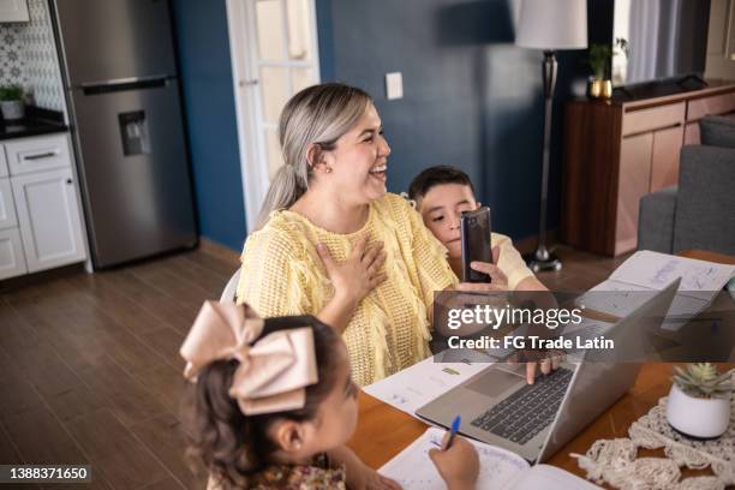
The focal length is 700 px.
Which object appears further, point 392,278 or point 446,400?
point 392,278

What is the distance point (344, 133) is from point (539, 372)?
659 mm

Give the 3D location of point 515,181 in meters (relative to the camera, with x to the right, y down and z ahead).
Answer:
(0.86, -0.37, 4.03)

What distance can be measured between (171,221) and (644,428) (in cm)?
368

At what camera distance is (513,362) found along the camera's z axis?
1366 millimetres

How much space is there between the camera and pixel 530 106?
156 inches

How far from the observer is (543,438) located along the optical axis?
1129 mm

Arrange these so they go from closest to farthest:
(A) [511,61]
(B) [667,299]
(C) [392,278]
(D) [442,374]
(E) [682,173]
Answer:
(B) [667,299], (D) [442,374], (C) [392,278], (E) [682,173], (A) [511,61]

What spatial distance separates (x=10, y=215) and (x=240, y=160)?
129cm

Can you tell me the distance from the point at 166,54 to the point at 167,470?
2.68 metres

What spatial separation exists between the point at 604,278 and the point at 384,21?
71.0 inches

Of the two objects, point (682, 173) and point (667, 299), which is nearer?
point (667, 299)

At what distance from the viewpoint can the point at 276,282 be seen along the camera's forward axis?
143cm

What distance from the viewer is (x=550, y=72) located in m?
3.63

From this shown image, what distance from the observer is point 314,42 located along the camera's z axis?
10.6 ft

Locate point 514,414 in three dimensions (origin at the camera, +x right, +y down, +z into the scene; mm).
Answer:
(254, 293, 1198)

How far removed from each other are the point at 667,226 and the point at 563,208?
108 cm

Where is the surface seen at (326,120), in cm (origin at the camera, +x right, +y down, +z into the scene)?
(-9, -28, 154)

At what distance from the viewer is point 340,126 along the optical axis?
5.04 ft

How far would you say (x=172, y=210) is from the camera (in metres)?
4.36

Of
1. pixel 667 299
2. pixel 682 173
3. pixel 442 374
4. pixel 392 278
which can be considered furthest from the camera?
pixel 682 173

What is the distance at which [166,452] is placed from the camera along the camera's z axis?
93.4 inches
